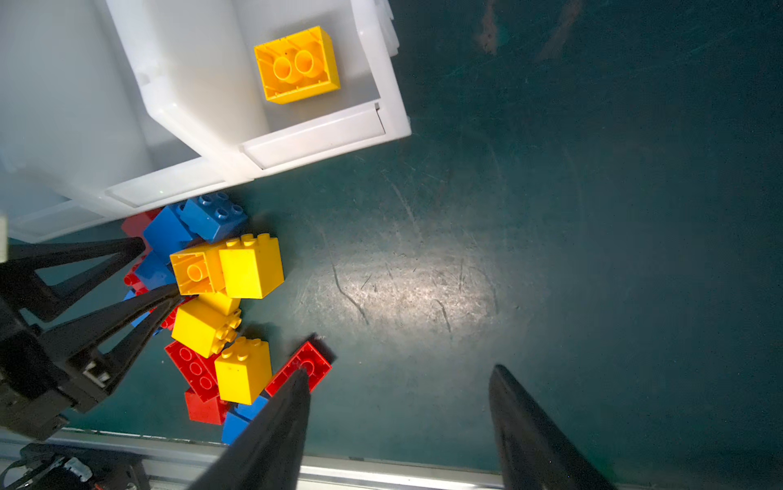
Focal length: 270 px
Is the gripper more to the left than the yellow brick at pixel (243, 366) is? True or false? False
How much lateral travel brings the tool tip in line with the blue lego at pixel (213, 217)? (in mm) It's 136 mm to the left.
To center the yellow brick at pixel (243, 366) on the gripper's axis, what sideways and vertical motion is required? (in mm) Go 128 mm to the left and 118 mm down.
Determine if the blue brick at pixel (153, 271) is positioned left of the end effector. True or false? True
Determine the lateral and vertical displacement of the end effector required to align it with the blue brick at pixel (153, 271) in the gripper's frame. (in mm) In the gripper's frame, pointing the fingers straight at the blue brick at pixel (153, 271) calls for a shift of 199 mm to the left and 45 mm down.
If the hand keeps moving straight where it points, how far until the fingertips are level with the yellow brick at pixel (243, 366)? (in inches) 4.1 in forward.
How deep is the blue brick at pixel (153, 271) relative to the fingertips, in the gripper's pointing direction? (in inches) About 5.2 in along the axis.
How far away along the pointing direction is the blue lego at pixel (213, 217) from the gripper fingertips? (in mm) 134 mm forward.
